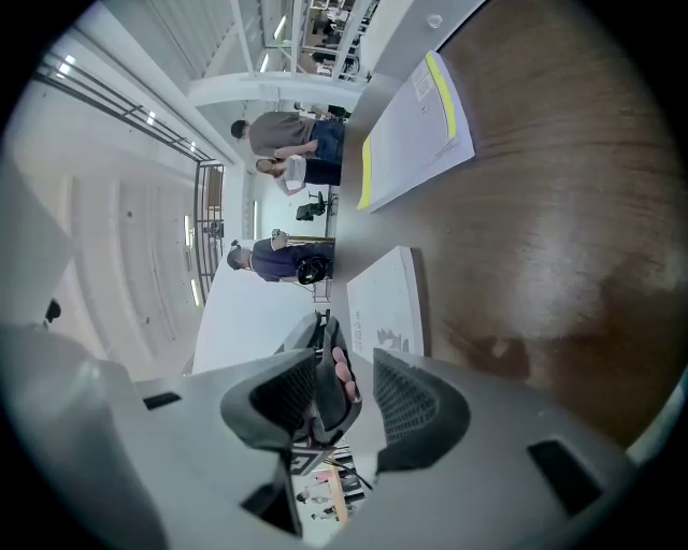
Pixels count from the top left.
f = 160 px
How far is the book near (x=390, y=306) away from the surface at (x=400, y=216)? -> 0.150 metres
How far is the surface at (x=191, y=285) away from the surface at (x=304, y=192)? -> 4.141 metres
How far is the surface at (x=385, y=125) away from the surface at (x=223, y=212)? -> 4.767 metres
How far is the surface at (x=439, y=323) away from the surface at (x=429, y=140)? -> 0.226 metres
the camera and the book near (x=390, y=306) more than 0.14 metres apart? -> yes
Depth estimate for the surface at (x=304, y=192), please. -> 4.454 metres
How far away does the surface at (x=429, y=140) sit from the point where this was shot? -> 0.156 metres
